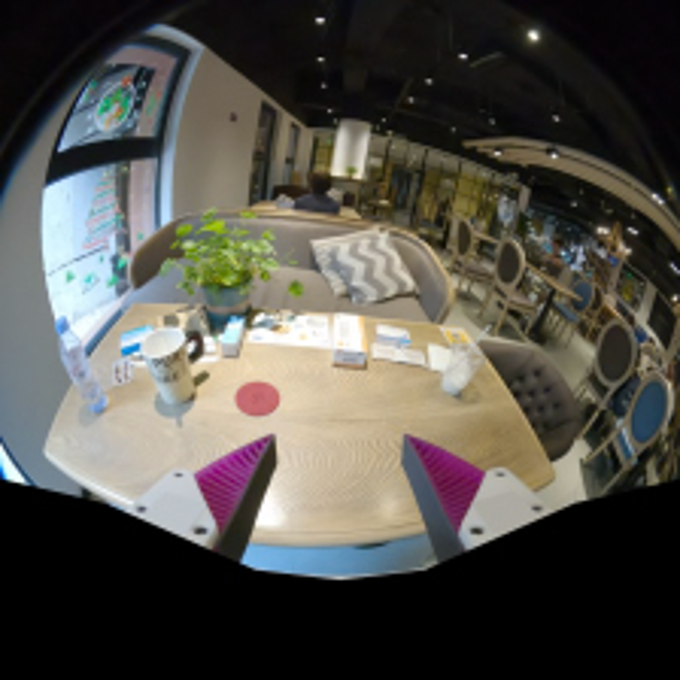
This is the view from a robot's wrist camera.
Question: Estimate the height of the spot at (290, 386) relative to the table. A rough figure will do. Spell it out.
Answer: zero centimetres

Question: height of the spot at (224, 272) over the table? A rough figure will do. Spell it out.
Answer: seventeen centimetres

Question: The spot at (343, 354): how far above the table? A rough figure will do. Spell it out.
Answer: four centimetres

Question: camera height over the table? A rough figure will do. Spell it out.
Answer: forty centimetres

